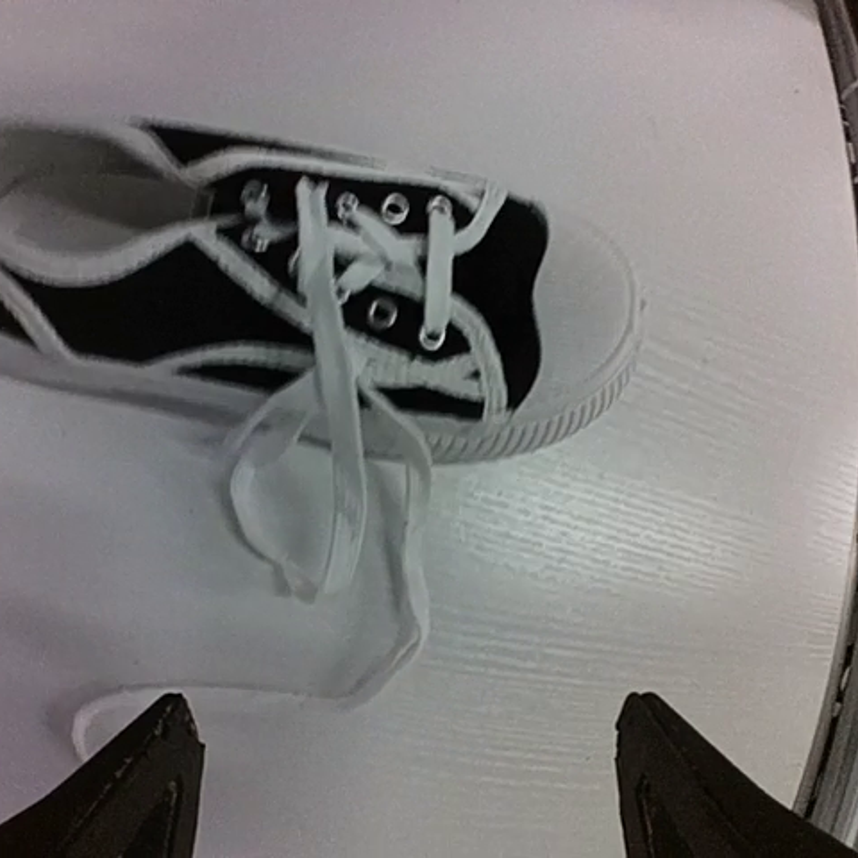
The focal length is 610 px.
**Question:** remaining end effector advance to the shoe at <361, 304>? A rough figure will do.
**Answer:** 11cm.

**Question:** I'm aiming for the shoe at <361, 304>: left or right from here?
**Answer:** Left.

